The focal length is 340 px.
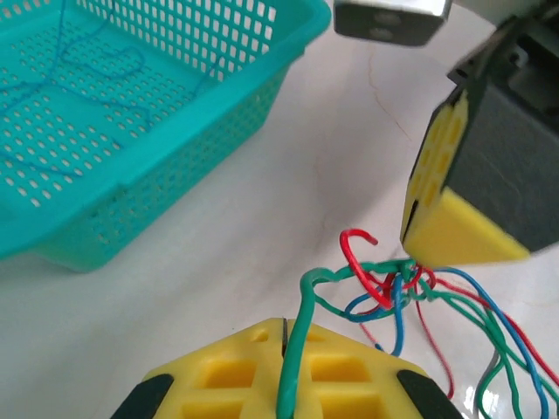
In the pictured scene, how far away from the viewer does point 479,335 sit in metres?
0.222

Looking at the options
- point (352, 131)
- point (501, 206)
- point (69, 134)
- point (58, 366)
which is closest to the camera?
point (501, 206)

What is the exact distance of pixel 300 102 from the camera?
1.107ft

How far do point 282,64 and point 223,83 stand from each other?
4.1cm

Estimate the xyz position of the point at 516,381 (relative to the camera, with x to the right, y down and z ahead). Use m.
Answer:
(0.144, 0.106, 0.207)

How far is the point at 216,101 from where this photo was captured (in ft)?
0.557

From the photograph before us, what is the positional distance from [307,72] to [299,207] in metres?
0.179

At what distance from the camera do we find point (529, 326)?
22.9 cm

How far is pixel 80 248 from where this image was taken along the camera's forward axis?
17.8cm

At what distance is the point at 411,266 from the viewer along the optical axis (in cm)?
14.1

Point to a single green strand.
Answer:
[306,301]

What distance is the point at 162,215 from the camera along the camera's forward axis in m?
0.249

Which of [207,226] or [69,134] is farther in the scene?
[69,134]

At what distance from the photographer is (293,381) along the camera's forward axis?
6.1 centimetres

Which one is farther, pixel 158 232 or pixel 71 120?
pixel 71 120

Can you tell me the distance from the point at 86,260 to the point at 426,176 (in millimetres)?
186

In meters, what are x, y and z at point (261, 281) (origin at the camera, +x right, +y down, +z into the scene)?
(-0.012, 0.048, 0.229)

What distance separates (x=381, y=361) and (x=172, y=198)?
19.8 cm

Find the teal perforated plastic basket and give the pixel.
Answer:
(183,158)
